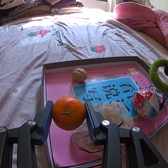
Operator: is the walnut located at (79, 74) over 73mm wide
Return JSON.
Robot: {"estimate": false}
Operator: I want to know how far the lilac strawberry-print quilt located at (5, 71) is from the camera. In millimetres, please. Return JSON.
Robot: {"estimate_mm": 261}
